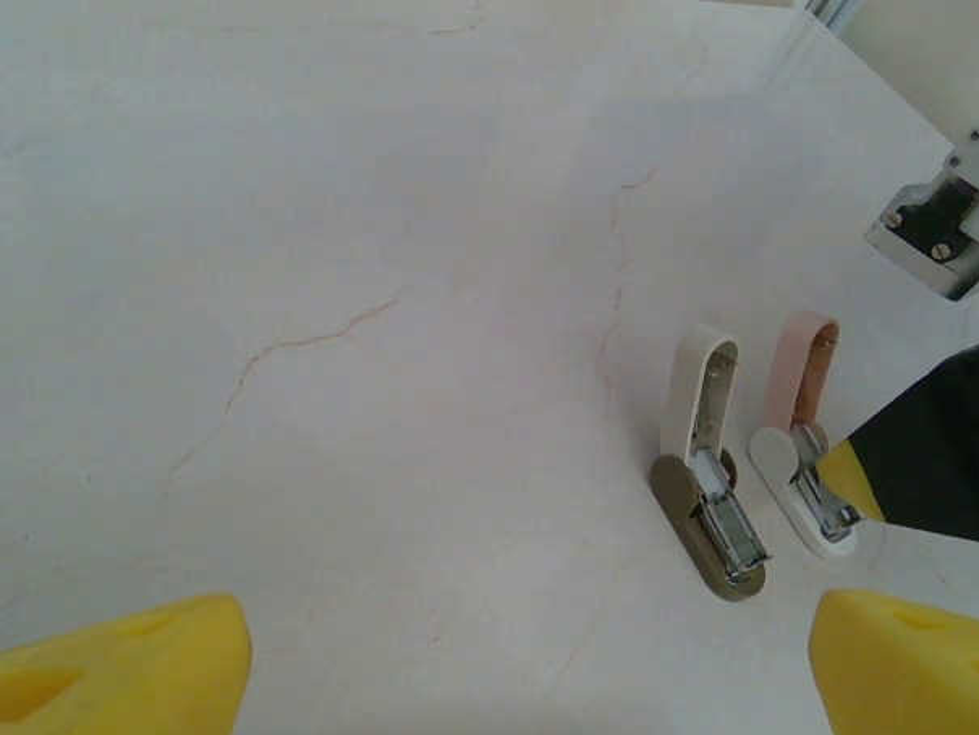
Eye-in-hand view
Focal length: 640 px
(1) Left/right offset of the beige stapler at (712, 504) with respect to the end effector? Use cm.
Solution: right 7.7 centimeters
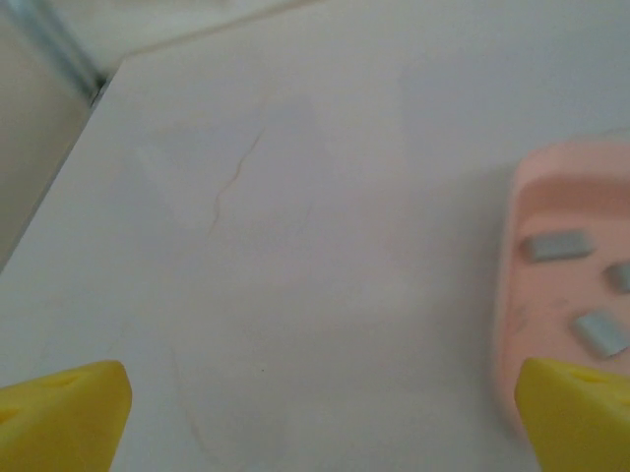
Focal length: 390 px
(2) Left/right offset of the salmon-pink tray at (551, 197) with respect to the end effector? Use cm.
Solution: right 11.9 centimeters
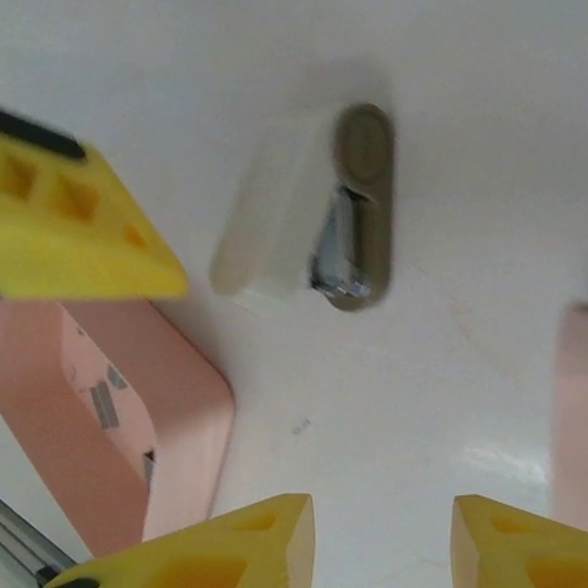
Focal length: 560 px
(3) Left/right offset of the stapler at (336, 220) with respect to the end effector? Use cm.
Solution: left 1.4 centimeters
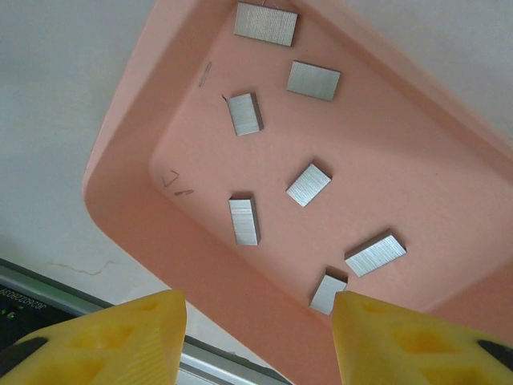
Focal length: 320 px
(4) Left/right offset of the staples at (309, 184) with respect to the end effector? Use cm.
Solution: right 2.4 centimeters
